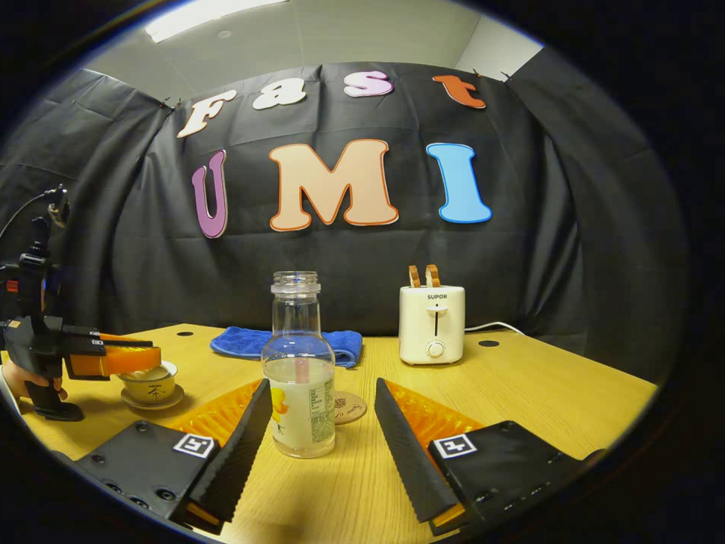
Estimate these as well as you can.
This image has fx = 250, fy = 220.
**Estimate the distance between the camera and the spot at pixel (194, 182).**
69.7 cm.

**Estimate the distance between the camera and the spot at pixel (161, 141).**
75.7 cm.

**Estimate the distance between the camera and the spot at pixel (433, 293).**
39.9 cm.

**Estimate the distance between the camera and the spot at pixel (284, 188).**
65.5 cm.

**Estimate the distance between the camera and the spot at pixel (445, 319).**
39.0 cm.

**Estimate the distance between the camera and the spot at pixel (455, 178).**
59.7 cm.

